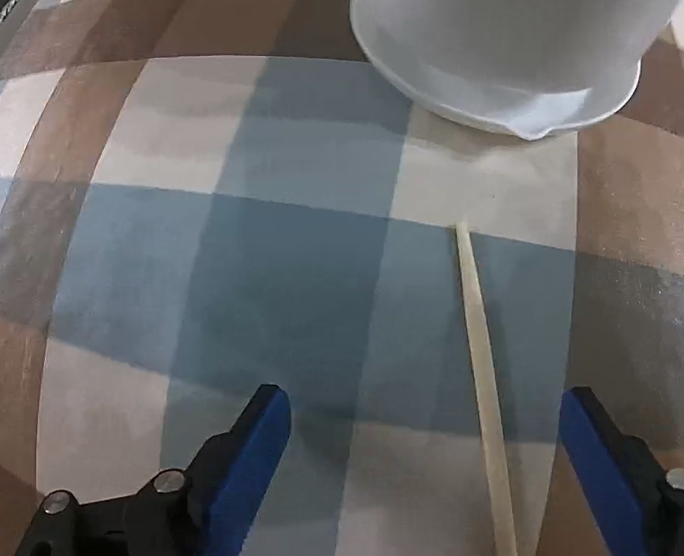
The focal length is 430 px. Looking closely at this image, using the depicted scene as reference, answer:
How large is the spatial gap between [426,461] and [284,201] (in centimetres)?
9.4

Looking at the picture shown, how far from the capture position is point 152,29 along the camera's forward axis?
176 millimetres

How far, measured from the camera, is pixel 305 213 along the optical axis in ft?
0.464

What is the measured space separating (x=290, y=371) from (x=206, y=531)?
6.6cm

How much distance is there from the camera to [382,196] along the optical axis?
5.50 inches

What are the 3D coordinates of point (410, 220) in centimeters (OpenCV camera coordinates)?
(2.2, -1.9, 13.7)

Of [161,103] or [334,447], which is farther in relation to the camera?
[161,103]

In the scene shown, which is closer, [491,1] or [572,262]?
[491,1]

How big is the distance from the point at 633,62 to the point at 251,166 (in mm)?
134

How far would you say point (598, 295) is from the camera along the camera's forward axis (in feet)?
0.406

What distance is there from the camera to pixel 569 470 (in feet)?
0.367

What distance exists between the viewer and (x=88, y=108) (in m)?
0.168

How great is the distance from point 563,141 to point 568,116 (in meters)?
0.018

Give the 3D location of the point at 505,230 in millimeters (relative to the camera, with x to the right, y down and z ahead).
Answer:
(53, -16, 132)

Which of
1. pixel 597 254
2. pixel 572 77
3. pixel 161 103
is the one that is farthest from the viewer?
pixel 161 103

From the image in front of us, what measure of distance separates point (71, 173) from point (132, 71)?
5.4cm

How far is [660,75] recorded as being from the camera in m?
0.142

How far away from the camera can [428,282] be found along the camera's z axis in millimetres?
131

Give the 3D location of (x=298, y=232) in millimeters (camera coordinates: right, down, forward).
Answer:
(-14, -15, 140)

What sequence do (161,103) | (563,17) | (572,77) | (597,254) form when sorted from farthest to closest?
1. (161,103)
2. (597,254)
3. (572,77)
4. (563,17)

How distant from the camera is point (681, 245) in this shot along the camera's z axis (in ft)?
0.405

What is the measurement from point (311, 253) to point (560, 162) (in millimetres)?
93

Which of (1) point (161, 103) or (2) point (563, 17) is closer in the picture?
(2) point (563, 17)
